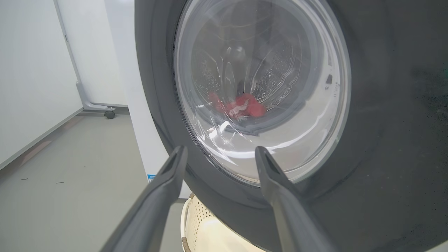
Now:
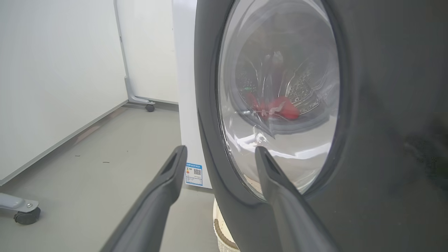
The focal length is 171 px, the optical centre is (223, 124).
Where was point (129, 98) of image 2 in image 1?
[84, 106]
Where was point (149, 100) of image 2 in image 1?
[108, 106]
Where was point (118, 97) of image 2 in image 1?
[70, 106]
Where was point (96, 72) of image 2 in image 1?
[38, 80]
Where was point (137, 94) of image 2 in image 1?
[93, 100]
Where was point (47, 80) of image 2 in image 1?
out of view
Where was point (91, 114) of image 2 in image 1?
[37, 129]
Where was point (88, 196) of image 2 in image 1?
[39, 225]
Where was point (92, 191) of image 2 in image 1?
[44, 218]
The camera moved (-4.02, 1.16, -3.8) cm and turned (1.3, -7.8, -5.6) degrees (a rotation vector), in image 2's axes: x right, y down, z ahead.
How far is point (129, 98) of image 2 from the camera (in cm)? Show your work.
In image 1: (84, 106)
Lens distortion: small
Without the rotation = (84, 106) rotated by (-1.3, 7.8, 5.6) degrees = (121, 100)
Disparity in x = 121 − 129 = -8 px, too small to triangulate
Depth by eye ≈ 114.2 cm
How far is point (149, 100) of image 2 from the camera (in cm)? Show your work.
In image 1: (108, 106)
Lens distortion: small
Without the rotation = (108, 106) rotated by (-1.3, 7.8, 5.6) degrees = (141, 102)
Disparity in x = 141 − 149 = -8 px, too small to triangulate
Depth by eye ≈ 116.4 cm
